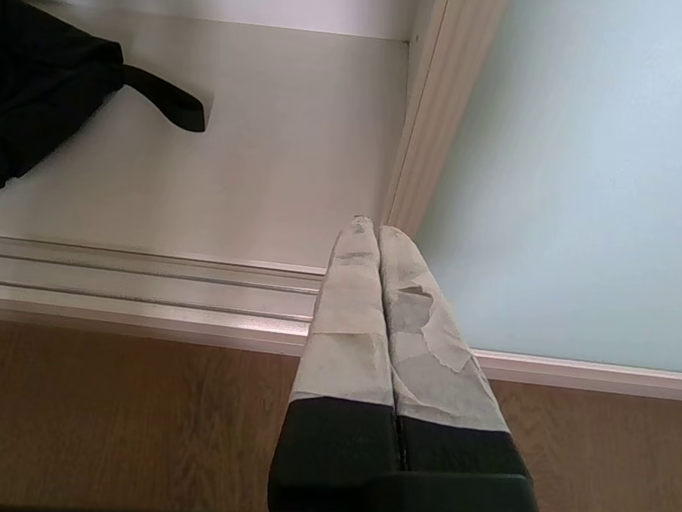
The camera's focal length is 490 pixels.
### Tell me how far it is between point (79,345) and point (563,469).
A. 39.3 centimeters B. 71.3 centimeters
B. 71.3 centimeters

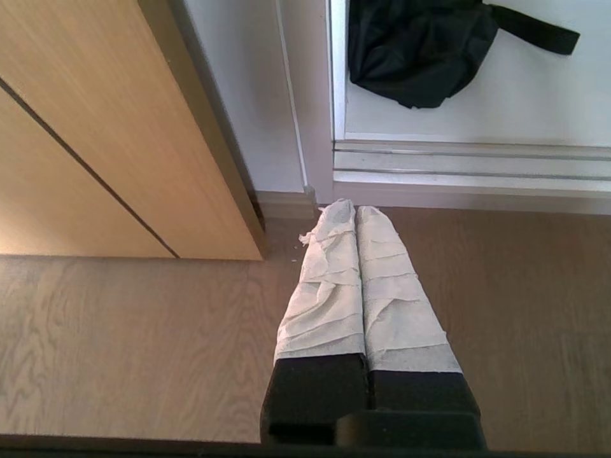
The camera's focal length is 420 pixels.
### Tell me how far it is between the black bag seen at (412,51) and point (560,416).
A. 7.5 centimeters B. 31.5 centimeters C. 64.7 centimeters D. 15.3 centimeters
C. 64.7 centimeters

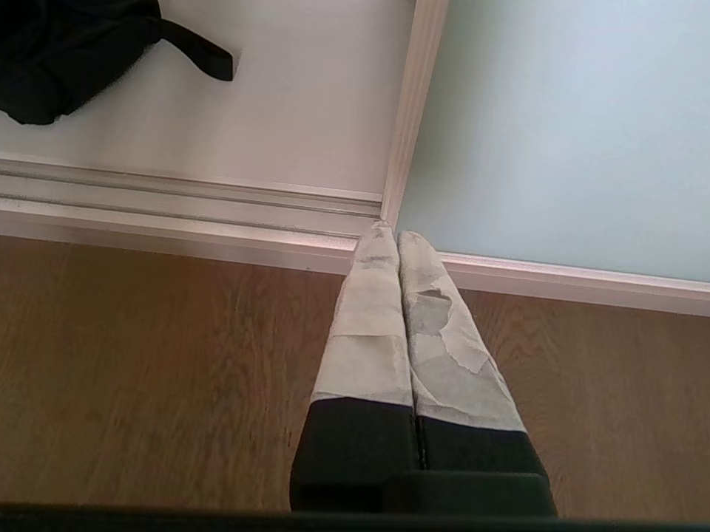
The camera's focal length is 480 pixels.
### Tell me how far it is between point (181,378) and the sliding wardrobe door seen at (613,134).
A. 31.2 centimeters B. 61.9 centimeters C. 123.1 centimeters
B. 61.9 centimeters

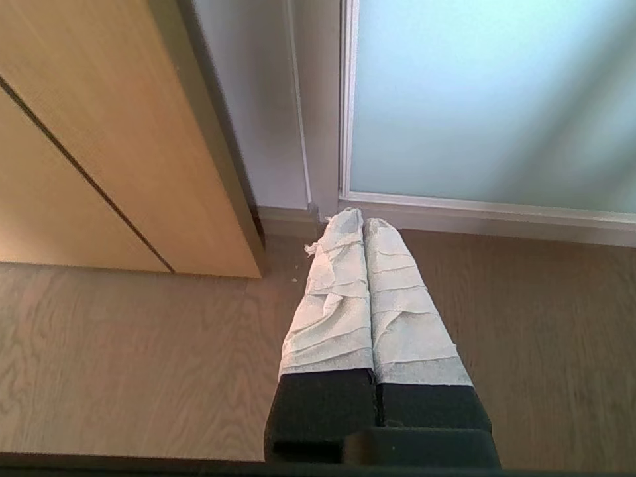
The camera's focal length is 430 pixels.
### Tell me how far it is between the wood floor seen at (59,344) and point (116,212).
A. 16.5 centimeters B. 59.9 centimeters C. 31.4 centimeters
C. 31.4 centimeters

